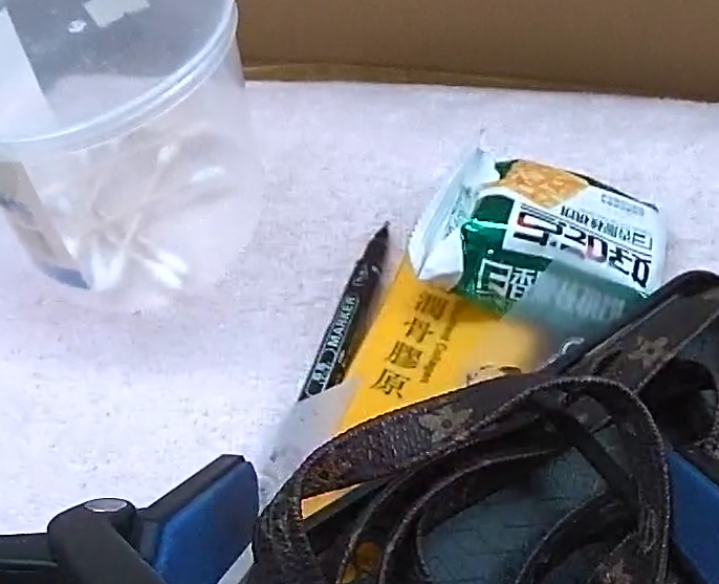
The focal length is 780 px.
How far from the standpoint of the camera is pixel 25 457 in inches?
8.29

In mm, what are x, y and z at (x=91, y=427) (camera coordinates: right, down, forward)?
(-79, 39, 216)

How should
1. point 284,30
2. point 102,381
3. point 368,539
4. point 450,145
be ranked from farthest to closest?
point 284,30
point 450,145
point 102,381
point 368,539

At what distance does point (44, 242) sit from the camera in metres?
0.216

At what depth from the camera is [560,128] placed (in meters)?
0.284

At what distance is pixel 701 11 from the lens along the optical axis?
0.292 meters

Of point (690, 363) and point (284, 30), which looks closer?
point (690, 363)

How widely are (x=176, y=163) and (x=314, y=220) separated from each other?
0.064m

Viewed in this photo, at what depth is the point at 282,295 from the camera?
0.243m

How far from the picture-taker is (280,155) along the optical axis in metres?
0.280

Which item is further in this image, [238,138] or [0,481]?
[238,138]

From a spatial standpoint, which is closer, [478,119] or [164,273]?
[164,273]

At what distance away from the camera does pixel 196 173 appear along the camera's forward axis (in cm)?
21.9

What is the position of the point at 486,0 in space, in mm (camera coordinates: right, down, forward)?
(50, -120, 303)

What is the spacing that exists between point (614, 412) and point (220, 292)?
0.136 m

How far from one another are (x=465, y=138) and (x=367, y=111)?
0.041 m

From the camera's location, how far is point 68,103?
256 mm

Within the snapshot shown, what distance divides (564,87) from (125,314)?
203mm

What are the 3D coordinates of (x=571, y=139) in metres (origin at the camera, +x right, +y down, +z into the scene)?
(0.078, -0.057, 0.280)

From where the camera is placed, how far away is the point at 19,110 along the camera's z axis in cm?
23.7

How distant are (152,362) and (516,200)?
0.117 metres

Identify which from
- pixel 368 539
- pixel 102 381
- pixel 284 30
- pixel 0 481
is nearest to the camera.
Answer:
pixel 368 539
